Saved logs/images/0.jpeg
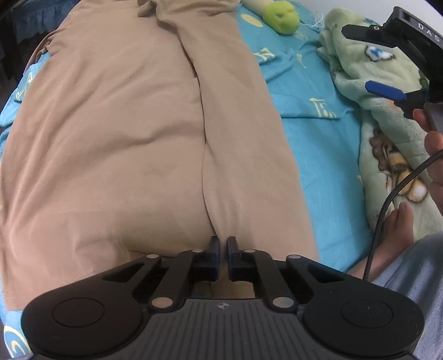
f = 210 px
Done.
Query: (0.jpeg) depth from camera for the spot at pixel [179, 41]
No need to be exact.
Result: Along the camera's viewing axis, the spot at pixel [179, 41] is 0.22 meters out.
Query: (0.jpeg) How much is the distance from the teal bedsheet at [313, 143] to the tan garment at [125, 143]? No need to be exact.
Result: A straight line from the teal bedsheet at [313, 143] to the tan garment at [125, 143] would be 0.22 meters long.
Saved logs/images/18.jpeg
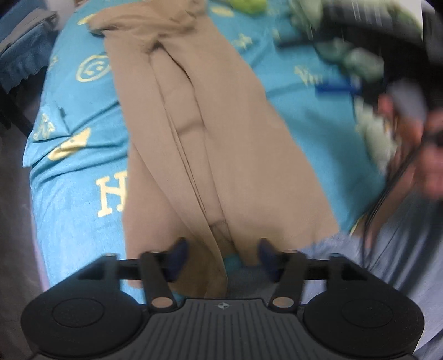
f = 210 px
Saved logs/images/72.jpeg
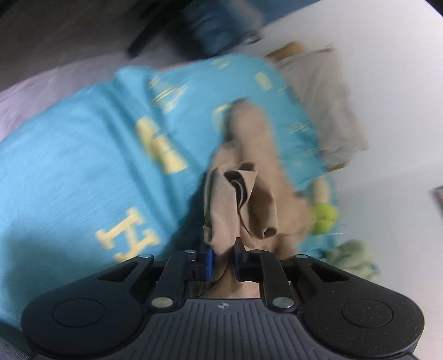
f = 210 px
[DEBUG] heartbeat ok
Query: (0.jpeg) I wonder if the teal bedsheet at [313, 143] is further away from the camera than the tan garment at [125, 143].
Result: Yes.
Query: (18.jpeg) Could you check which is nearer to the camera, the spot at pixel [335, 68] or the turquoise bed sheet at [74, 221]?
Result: Measured from the camera, the closer of the spot at pixel [335, 68] and the turquoise bed sheet at [74, 221] is the turquoise bed sheet at [74, 221].
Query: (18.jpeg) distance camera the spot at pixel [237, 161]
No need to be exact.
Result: Measured from the camera, the spot at pixel [237, 161] is 0.22 meters away.
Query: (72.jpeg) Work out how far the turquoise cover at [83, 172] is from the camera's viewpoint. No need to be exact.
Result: The scene depth at the turquoise cover at [83, 172] is 0.15 meters.
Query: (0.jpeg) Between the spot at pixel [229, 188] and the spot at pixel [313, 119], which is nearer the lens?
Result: Between the spot at pixel [313, 119] and the spot at pixel [229, 188], the one more in the foreground is the spot at pixel [229, 188].
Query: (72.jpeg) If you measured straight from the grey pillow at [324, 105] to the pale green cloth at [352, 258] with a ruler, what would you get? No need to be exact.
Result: The real-world distance between the grey pillow at [324, 105] and the pale green cloth at [352, 258] is approximately 0.79 meters.
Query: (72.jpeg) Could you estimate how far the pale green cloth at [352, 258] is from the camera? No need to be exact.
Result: The photo places the pale green cloth at [352, 258] at a depth of 0.50 meters.
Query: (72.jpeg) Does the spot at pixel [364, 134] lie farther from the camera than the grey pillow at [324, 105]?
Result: Yes.
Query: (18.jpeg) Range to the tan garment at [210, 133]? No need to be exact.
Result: The tan garment at [210, 133] has a depth from the camera of 0.23 meters.
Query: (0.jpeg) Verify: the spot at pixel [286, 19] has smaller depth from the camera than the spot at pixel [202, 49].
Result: No.
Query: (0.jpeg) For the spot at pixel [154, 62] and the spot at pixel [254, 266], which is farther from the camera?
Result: Of the pair the spot at pixel [154, 62] and the spot at pixel [254, 266], the one farther out is the spot at pixel [154, 62].
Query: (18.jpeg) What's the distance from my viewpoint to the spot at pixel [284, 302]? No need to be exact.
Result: The range from the camera to the spot at pixel [284, 302] is 0.06 meters.
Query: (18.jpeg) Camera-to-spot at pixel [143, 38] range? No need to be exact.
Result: The z-distance from the camera to the spot at pixel [143, 38] is 0.27 meters.
